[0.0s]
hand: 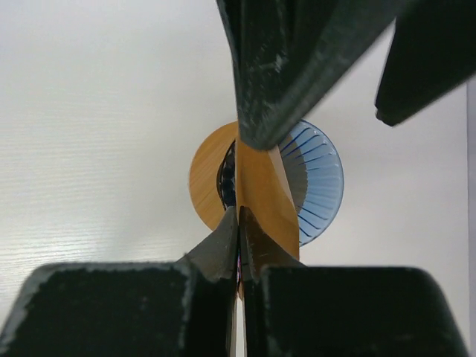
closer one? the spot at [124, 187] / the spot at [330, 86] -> The spot at [330, 86]
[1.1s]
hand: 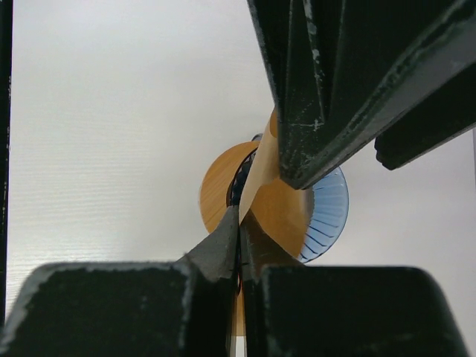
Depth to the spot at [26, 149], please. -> 33.5 centimeters
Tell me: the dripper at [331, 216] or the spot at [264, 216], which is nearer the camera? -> The spot at [264, 216]
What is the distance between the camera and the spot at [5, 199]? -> 32.8 centimeters
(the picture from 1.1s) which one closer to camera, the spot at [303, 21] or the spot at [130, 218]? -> The spot at [303, 21]
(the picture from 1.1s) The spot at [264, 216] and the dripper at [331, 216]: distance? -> 9.0 centimeters
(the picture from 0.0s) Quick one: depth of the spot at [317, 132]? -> 21.0 centimeters
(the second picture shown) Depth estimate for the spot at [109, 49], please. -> 36.4 centimeters
